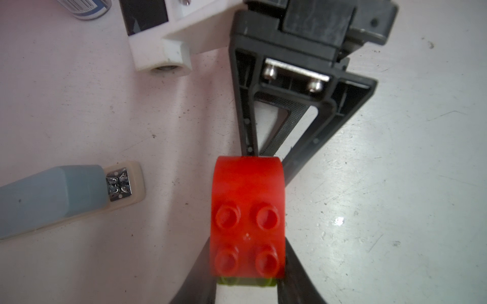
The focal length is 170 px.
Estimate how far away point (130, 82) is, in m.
0.19
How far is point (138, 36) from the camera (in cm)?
8.4
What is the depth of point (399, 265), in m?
0.15
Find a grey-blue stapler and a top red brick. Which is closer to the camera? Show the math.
Grey-blue stapler: pixel (52, 197), depth ≈ 11.2 cm
Top red brick: pixel (247, 210), depth ≈ 6.9 cm
Compare the depths: 6.9 < 11.2
Closer to the camera: top red brick
